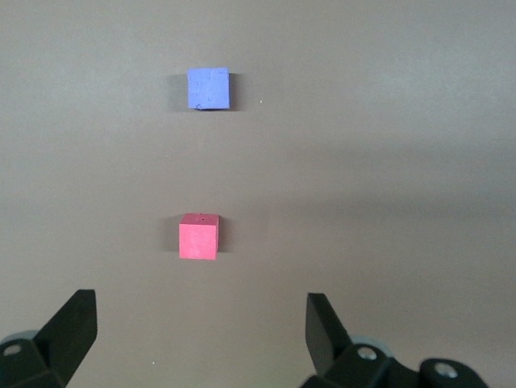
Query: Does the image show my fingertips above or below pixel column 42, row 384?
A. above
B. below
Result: A. above
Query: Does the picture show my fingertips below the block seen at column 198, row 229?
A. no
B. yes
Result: B. yes
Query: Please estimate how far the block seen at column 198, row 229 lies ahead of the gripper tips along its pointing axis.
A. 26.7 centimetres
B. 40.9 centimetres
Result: B. 40.9 centimetres
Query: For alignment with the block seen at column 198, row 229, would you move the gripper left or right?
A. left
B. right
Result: A. left
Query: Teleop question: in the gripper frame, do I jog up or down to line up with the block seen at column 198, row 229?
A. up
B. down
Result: B. down
